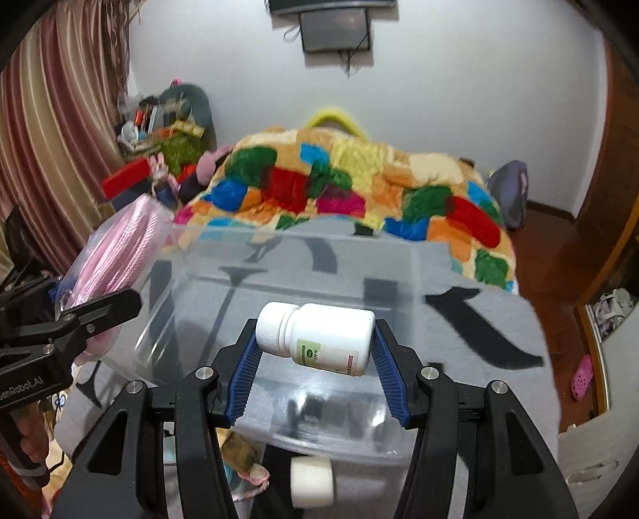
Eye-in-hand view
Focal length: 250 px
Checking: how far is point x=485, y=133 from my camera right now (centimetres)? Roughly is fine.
116 centimetres

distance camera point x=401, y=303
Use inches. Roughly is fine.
9 inches

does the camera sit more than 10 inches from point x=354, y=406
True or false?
False

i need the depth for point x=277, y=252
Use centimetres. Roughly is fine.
23 centimetres

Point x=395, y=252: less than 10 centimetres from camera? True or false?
False

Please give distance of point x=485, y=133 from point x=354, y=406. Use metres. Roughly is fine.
1.77 metres

